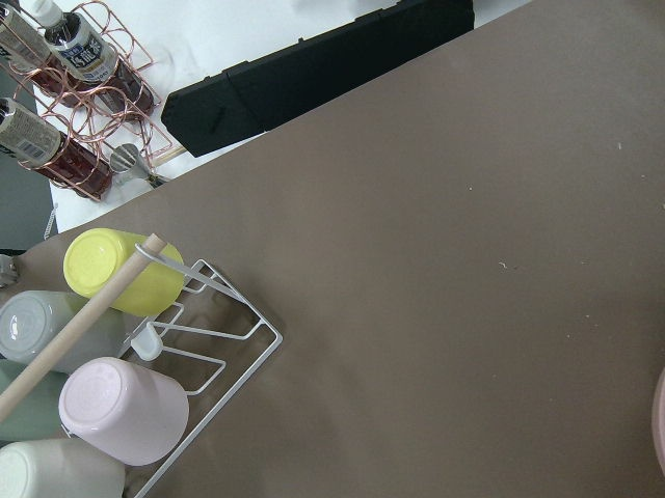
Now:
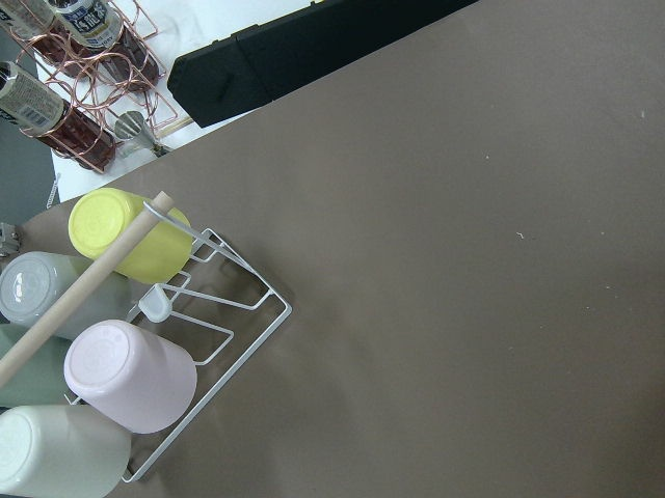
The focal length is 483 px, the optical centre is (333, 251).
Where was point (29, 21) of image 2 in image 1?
[27, 56]
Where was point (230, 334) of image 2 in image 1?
[222, 364]
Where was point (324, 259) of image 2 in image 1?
[314, 289]
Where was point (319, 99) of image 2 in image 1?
[308, 131]
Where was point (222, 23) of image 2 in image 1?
[216, 54]
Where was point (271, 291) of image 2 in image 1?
[262, 320]
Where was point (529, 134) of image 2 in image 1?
[510, 166]
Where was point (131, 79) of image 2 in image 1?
[126, 110]
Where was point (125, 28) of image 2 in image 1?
[120, 61]
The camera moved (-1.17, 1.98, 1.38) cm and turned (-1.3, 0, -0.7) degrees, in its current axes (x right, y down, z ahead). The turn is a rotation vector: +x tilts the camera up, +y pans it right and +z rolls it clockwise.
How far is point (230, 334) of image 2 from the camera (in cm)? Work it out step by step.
Same point in image 1: (222, 364)
Lens distortion: small
Corrected for the turn = (222, 364) rotated by (1.3, 0, 0.7) degrees = (221, 351)
Shift in y = 351 - 334 = 17 px
Pixels from centre = 351 - 251 = 100 px
Depth = (focal length × move down - pixels from centre × move ahead) / shift = (483 × 1.98 - 100 × 1.38) / 17 = (956.34 - 138) / 17 = 818.34 / 17 = 48.1 cm
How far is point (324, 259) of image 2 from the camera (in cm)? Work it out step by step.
Same point in image 1: (314, 289)
Lens distortion: small
Corrected for the turn = (314, 289) rotated by (1.3, 0, 0.7) degrees = (314, 278)
Shift in y = 278 - 259 = 19 px
Pixels from centre = 278 - 251 = 27 px
Depth = (focal length × move down - pixels from centre × move ahead) / shift = (483 × 1.98 - 27 × 1.38) / 19 = (956.34 - 37.26) / 19 = 919.08 / 19 = 48.4 cm
